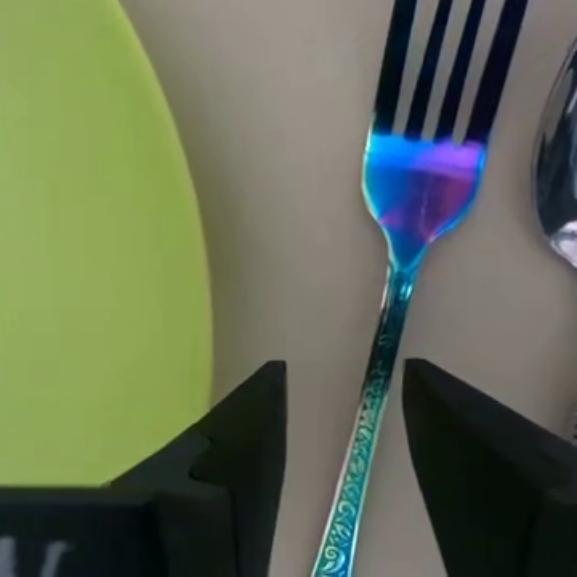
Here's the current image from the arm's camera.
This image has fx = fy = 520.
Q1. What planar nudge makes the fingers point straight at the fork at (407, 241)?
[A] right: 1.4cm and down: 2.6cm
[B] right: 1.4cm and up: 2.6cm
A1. B

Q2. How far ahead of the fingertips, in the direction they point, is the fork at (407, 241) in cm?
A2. 1.3cm.

